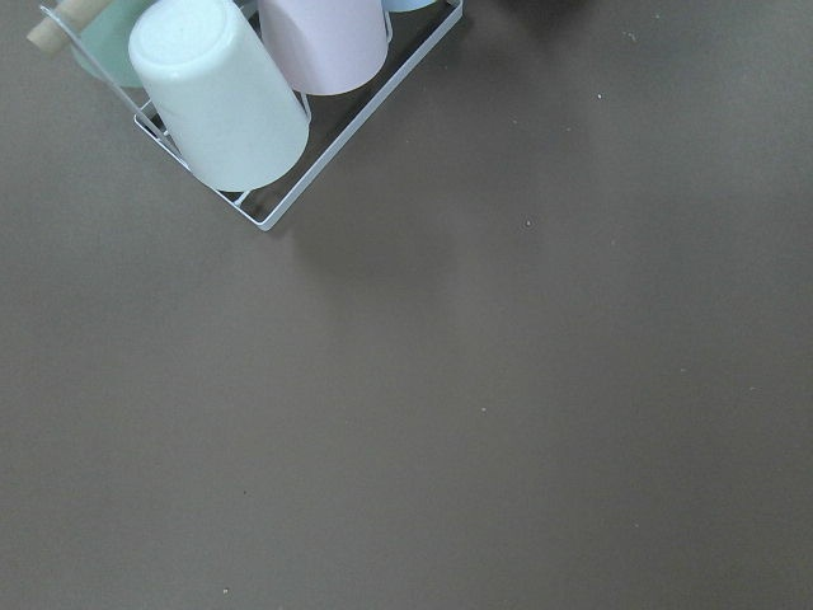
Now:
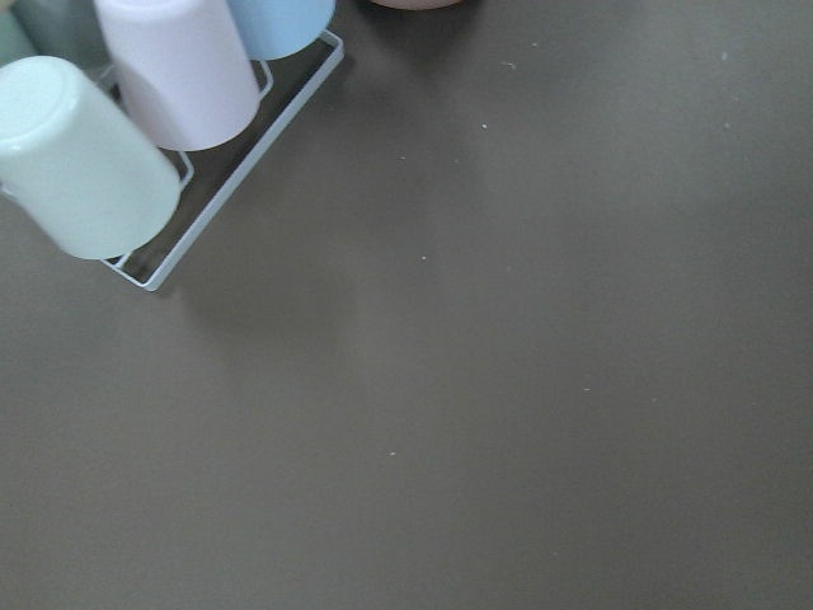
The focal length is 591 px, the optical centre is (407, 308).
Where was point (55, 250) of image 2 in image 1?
[177, 184]
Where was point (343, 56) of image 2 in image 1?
[462, 15]
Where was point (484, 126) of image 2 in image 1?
[599, 96]
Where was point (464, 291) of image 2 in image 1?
[563, 258]
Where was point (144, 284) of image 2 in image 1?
[259, 222]
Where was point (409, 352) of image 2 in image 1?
[503, 312]
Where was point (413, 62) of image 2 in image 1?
[532, 27]
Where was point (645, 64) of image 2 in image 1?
[773, 44]
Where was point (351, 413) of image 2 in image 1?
[442, 364]
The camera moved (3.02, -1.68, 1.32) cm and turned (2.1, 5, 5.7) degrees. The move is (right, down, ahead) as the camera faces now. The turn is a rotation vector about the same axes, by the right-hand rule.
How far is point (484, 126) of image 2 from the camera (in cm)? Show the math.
In image 1: (599, 96)
Lens distortion: small
With the camera's turn undone = (599, 96) rotated by (-2.1, -5, -5.7) degrees = (522, 110)
Shift in x = 522 - 484 = 38 px
Pixels from centre = 522 - 407 = 115 px
Depth = (focal length * move right - pixels from centre * move ahead) / shift = (591 * 3.02 - 115 * 1.32) / 38 = (1784.82 - 151.8) / 38 = 1633.02 / 38 = 43.0 cm
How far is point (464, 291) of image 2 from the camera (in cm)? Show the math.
In image 1: (563, 258)
Lens distortion: small
With the camera's turn undone = (563, 258) rotated by (-2.1, -5, -5.7) degrees = (504, 268)
Shift in x = 504 - 464 = 40 px
Pixels from centre = 504 - 407 = 97 px
Depth = (focal length * move right - pixels from centre * move ahead) / shift = (591 * 3.02 - 97 * 1.32) / 40 = (1784.82 - 128.04) / 40 = 1656.78 / 40 = 41.4 cm
